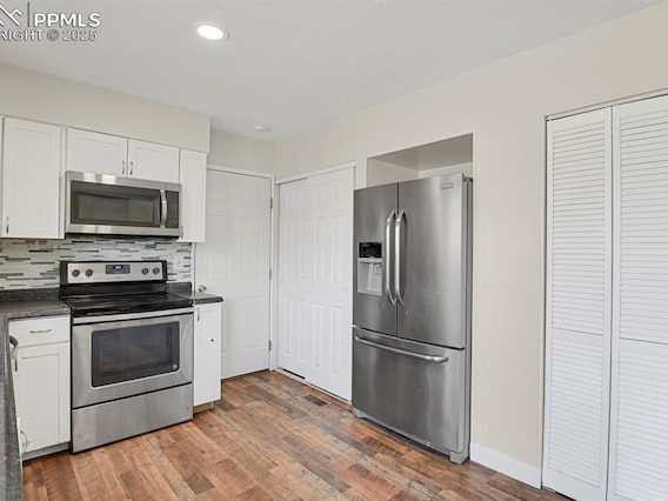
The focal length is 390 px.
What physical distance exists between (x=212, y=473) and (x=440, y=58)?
282cm

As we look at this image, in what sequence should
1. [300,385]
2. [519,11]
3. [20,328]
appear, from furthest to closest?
1. [300,385]
2. [20,328]
3. [519,11]

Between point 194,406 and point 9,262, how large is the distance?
167 cm

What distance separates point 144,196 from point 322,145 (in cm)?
160

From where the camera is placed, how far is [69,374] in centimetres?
243

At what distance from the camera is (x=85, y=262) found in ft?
9.49

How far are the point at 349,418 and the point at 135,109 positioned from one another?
2915 mm

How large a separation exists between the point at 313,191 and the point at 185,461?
95.4 inches

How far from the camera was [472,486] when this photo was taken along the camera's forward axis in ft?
7.20

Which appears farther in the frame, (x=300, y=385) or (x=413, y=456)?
(x=300, y=385)

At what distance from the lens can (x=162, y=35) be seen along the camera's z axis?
2.09 metres

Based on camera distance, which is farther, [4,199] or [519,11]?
[4,199]

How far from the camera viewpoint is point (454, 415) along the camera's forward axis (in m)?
2.43

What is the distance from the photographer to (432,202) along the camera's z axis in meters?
2.53

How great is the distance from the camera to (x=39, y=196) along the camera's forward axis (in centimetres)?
256

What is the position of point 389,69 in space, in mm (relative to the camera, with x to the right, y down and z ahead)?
(358, -1159, 2493)

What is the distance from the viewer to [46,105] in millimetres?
2580

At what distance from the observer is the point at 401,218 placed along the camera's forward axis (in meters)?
2.70

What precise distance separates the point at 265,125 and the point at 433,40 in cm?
187

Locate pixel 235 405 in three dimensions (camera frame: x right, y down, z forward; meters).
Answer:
(-0.83, 1.31, 3.28)

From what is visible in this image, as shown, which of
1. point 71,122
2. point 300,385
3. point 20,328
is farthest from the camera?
point 300,385

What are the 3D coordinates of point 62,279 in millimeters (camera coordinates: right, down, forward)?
(-1977, 210, 2802)

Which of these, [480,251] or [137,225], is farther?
[137,225]
